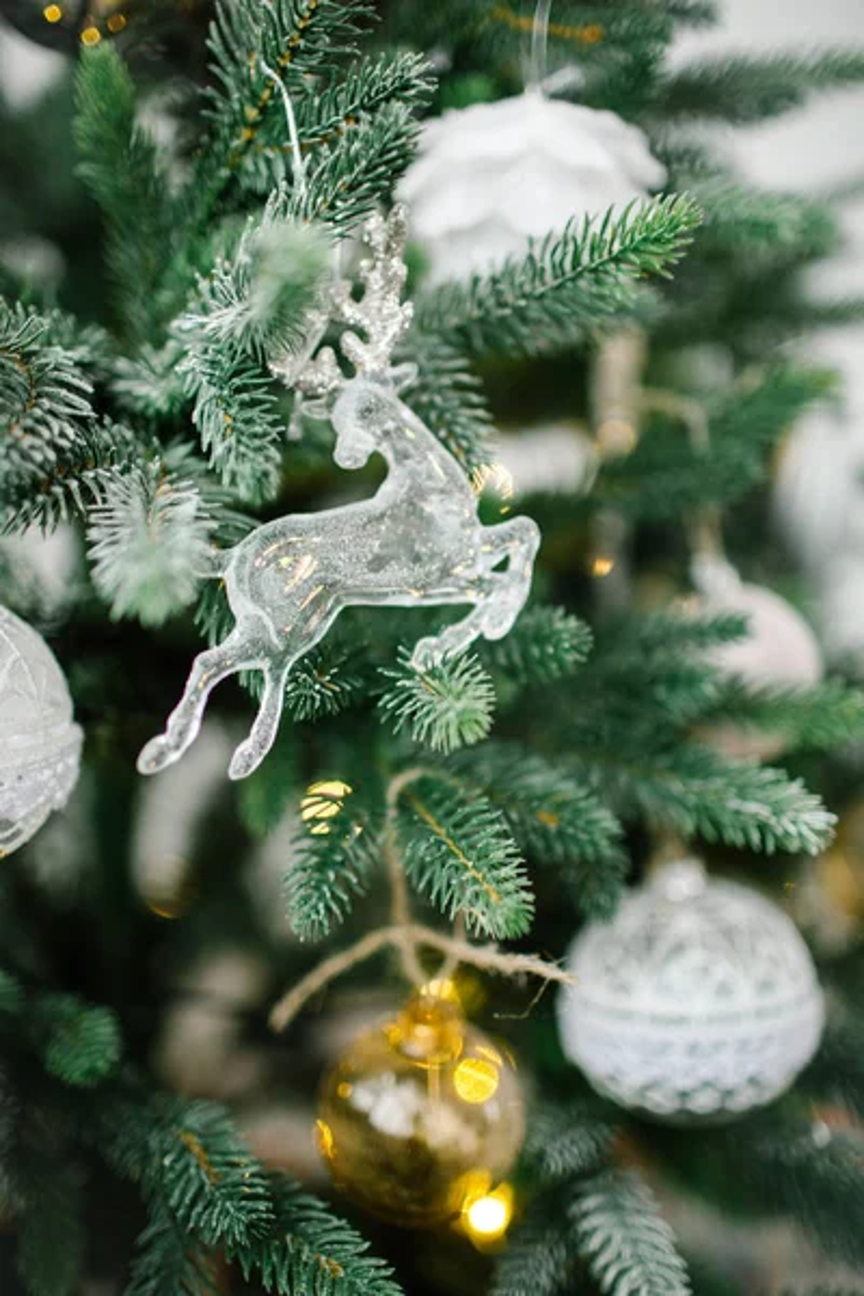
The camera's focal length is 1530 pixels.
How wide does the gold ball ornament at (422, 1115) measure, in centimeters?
Around 5.7 cm, I'd say.

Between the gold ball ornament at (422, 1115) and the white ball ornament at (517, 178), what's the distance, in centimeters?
They're about 25.8 cm apart.

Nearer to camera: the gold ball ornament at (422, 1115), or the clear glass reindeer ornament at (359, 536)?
The clear glass reindeer ornament.

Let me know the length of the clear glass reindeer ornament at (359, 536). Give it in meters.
My estimate is 0.134 m.

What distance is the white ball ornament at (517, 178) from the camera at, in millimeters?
It's about 418 mm away.

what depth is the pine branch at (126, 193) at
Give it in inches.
About 15.9 in.

